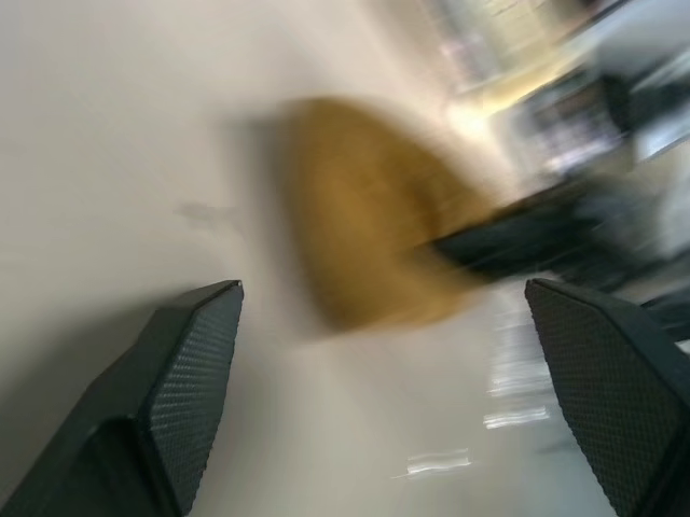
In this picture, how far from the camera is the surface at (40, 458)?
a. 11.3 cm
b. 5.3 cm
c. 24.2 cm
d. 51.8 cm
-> b. 5.3 cm
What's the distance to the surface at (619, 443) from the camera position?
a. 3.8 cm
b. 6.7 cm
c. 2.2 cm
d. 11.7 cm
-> b. 6.7 cm
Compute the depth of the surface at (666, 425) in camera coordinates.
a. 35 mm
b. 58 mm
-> b. 58 mm
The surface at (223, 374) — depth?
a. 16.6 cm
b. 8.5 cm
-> b. 8.5 cm
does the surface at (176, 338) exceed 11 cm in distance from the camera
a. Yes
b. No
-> b. No
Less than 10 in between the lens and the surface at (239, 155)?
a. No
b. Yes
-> b. Yes
